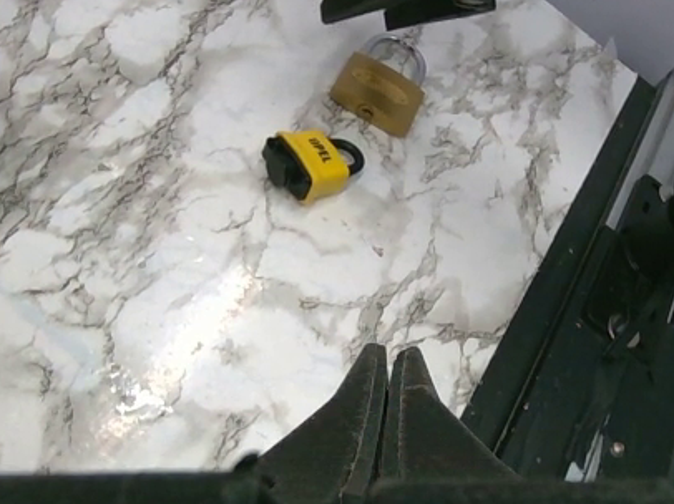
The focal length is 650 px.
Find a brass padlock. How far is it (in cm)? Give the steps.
Position in the image: (385, 96)
Edges: (349, 60), (421, 101)
Size in the image = sqrt((421 - 349)^2 + (101 - 60)^2) = 83 px
Real size: about 6.5 cm
Depth = focal length * real size / size in the image = 650 * 6.5 / 83 = 50.9 cm
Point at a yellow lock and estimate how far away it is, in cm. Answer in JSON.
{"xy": [307, 163], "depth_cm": 42.8}
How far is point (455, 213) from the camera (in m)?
0.51
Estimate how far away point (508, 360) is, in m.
0.47
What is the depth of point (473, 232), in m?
0.51
